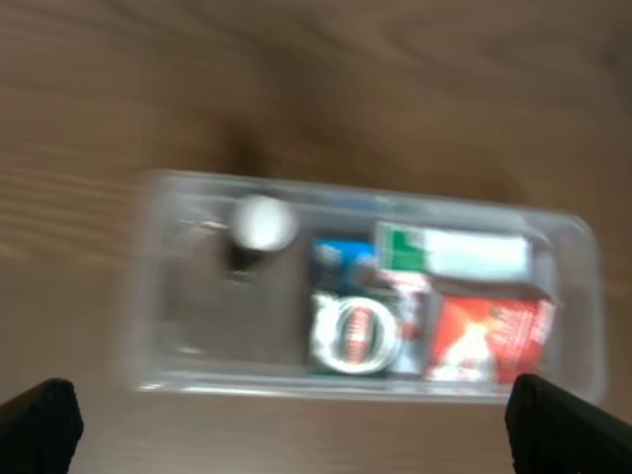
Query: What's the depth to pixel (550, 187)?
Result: 461 millimeters
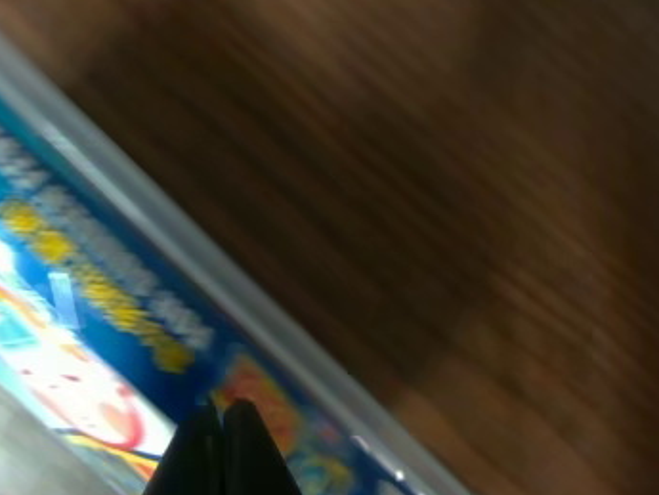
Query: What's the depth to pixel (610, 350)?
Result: 253 millimeters
